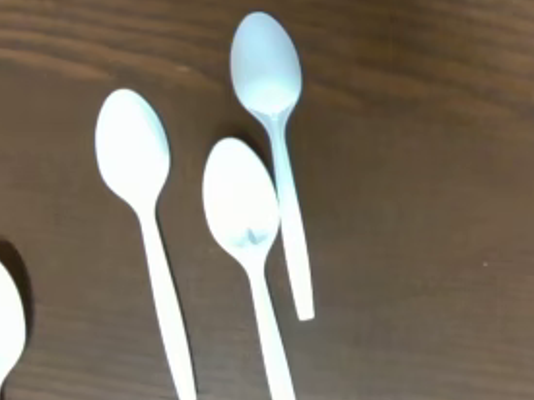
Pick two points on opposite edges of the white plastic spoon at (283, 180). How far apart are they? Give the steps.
True size ≈ 16.7 cm
Edge pixels: (256, 14), (306, 319)
Size in pixels = √((306 − 256)² + (319 − 14)²) = 309 px
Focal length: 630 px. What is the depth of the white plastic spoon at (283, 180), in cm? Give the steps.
Depth = focal length × true size / size in pixels = 630 × 16.7 / 309 = 34.0 cm
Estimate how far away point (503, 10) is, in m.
0.356
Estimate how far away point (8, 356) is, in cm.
31.9
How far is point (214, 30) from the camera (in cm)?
34.3
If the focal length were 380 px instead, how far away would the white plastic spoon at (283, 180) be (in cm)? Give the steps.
Depth = focal length × true size / size in pixels = 380 × 16.7 / 309 = 20.5 cm
